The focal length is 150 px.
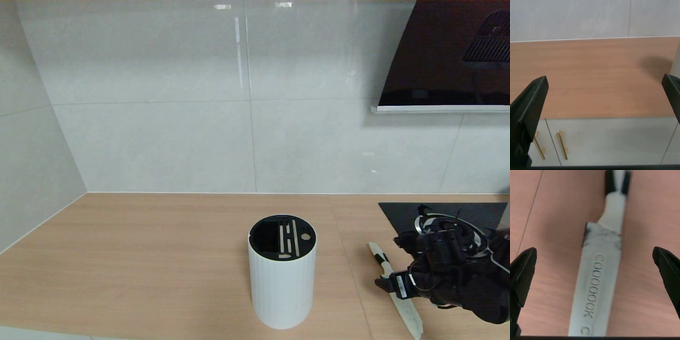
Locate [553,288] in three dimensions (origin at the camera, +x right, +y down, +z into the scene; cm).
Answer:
(-5.1, 4.1, 18.7)

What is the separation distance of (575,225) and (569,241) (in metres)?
0.025

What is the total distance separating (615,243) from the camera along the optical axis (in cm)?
18.6

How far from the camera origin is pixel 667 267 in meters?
0.110

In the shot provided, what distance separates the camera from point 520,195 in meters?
0.202

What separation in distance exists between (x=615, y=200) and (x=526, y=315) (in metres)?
0.175

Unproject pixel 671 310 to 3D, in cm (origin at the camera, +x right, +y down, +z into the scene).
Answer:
(9.4, 6.9, 19.8)

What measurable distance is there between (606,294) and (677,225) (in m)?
0.135

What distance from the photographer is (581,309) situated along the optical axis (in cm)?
17.5

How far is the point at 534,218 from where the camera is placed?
0.198 meters

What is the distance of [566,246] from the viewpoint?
19.7 centimetres

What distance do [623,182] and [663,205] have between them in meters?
0.067

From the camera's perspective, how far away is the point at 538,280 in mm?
187

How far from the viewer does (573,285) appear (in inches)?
7.46

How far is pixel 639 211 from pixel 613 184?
0.165 ft

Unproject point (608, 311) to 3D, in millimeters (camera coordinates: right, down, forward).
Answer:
(15, 66, 182)

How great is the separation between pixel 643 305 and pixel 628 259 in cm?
6.0

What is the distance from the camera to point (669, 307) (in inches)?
7.79
